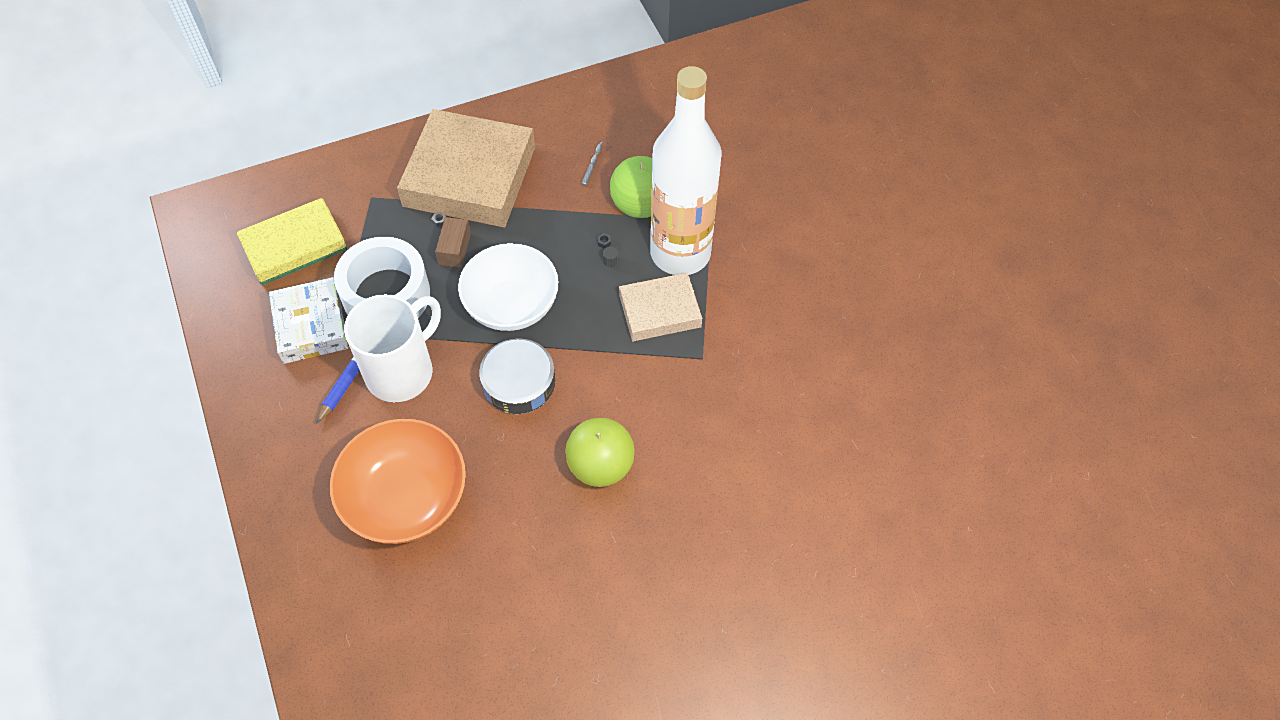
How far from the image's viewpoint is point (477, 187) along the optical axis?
1397 millimetres

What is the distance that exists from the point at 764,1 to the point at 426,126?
56.14 inches

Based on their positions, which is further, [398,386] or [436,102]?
[436,102]

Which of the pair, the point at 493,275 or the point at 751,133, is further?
the point at 751,133

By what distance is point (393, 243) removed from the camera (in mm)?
1343

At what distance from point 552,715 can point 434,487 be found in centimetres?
28.1

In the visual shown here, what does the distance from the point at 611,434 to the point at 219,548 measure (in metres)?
1.126

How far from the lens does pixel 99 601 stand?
1.969 meters

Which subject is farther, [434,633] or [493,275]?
[493,275]

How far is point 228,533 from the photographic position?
2034mm

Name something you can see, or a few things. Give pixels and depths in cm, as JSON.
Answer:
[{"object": "can", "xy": [517, 376], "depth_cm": 127.1}, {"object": "box", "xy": [660, 306], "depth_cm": 133.2}]

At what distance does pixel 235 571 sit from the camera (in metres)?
1.998

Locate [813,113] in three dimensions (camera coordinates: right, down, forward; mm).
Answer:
(235, -334, 1518)

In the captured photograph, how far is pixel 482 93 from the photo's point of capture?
8.432 ft

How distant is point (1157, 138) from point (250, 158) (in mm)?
1834

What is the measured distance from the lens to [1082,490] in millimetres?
1244

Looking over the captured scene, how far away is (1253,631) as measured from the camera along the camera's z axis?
3.826 ft

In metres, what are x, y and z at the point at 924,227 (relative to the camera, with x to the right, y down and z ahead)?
(0.361, -0.168, 1.423)
